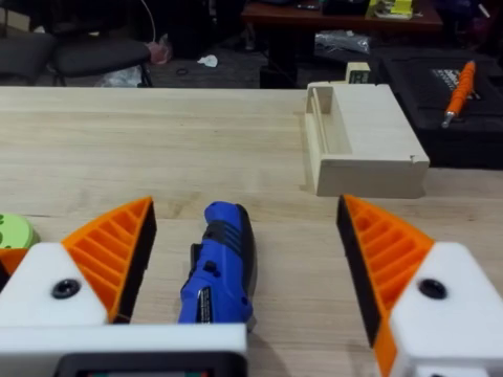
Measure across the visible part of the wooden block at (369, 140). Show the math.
True size: about 13.6 cm
Edge pixels: (307, 138), (418, 142)
Size in pixels = sqrt((418 - 307)^2 + (142 - 138)^2) = 111 px
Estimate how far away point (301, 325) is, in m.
0.310
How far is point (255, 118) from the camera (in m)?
0.569
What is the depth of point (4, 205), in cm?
42.6
